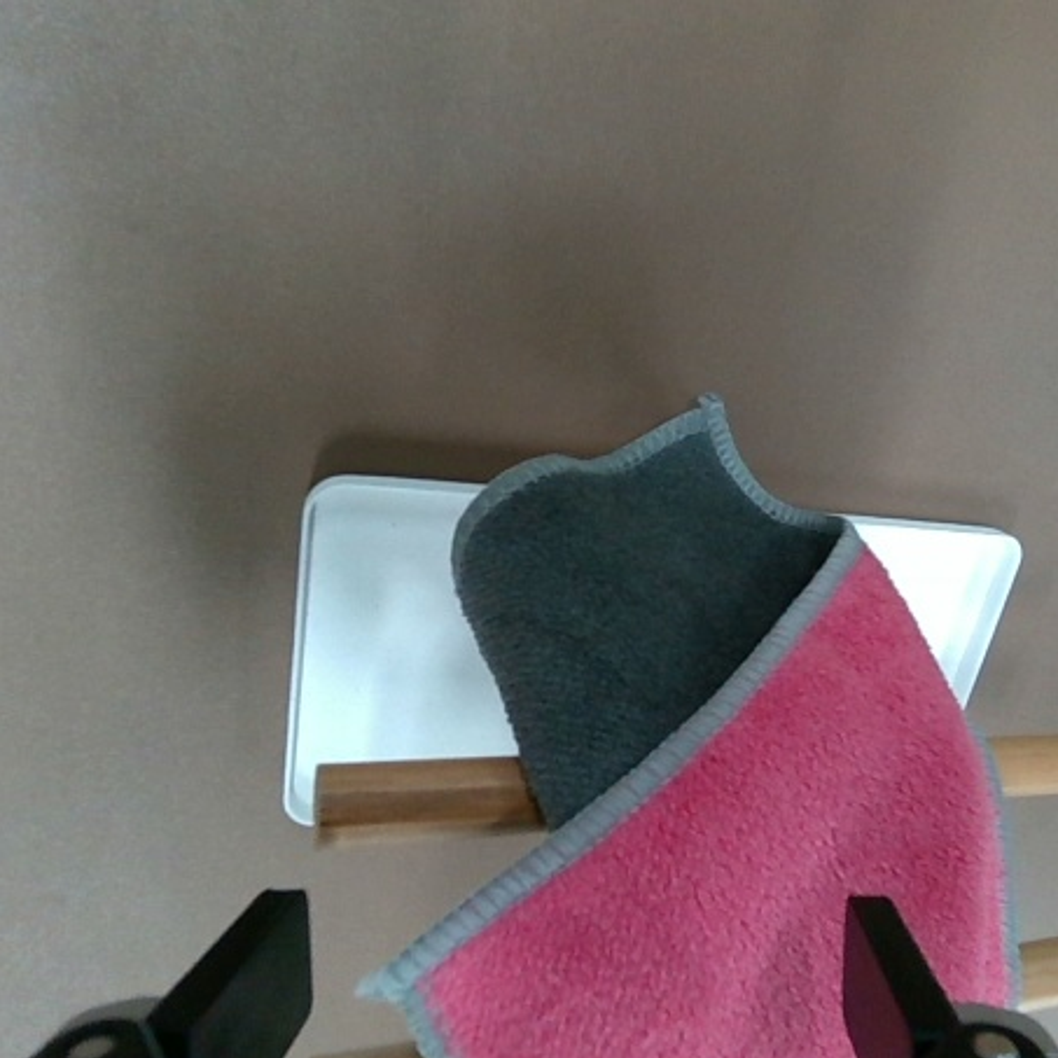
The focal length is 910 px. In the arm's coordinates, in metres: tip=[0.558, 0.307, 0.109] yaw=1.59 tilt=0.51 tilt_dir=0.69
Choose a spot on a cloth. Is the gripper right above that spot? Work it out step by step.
Cloth: pixel (746, 867)
Spot straight below the gripper: (580, 912)
Offset right in the picture: about 0.028 m
Offset up in the picture: about 0.008 m
Picture right, in the arm's axes = (cos(yaw), sin(yaw)) = (cos(1.59), sin(1.59)) = (-0.019, 1.000)
Picture up, in the arm's axes = (-sin(yaw), cos(yaw)) = (-1.000, -0.019)
Move = offset right * picture right + offset up * picture up = 0.028 * (-0.019, 1.000) + 0.008 * (-1.000, -0.019) = (-0.009, 0.028) m
New position = tip + move = (0.558, 0.307) + (-0.009, 0.028) = (0.549, 0.335) m
Length of the move = sqrt((-0.009)^2 + 0.028^2) = 0.029 m
Lined up (within 0.02 m)? 0.029 >= 0.02, so no
